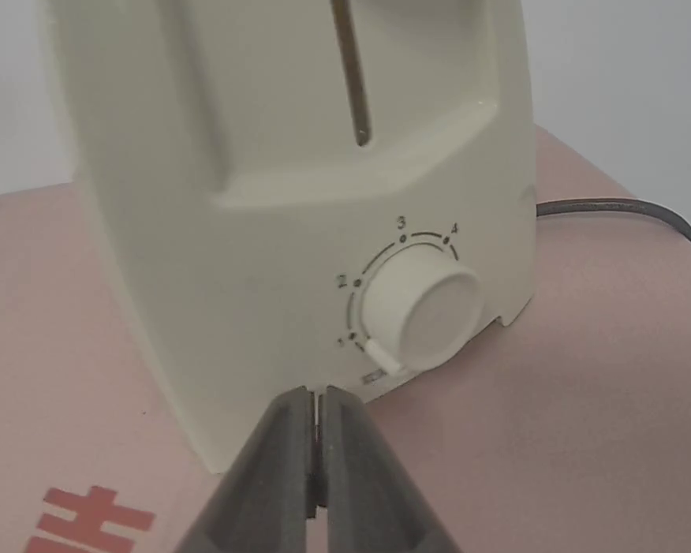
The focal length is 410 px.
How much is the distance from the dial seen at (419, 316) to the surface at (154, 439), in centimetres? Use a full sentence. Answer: Going straight from the dial seen at (419, 316) to the surface at (154, 439) covers 9.6 centimetres.
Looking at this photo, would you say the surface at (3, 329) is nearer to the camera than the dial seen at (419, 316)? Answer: no
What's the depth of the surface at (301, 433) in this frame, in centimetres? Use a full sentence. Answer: Seen from the camera, the surface at (301, 433) lies at a depth of 8.2 centimetres.
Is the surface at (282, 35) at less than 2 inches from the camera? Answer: no
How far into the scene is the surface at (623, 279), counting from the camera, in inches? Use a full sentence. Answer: The estimated depth of the surface at (623, 279) from the camera is 6.0 inches.
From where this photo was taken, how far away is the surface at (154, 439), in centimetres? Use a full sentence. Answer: The surface at (154, 439) lies at roughly 12.5 centimetres from the camera.
